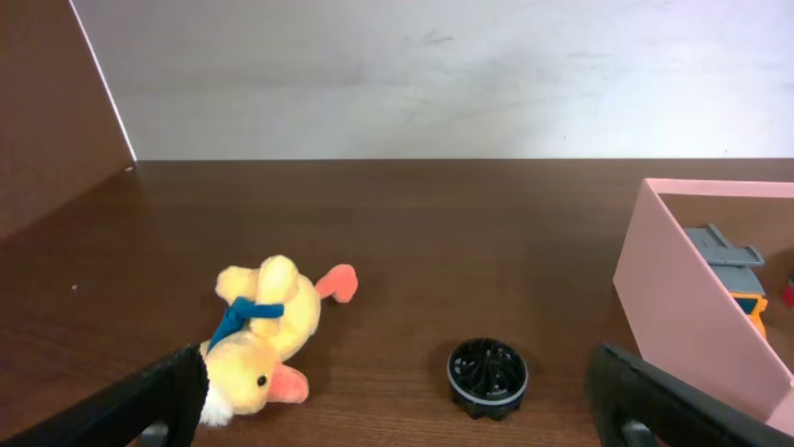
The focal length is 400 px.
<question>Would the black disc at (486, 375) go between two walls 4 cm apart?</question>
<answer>No</answer>
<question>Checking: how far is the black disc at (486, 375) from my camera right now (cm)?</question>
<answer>26.2</answer>
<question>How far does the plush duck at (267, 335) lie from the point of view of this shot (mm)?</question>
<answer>268</answer>
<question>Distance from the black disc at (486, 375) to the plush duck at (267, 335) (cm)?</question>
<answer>14.7</answer>
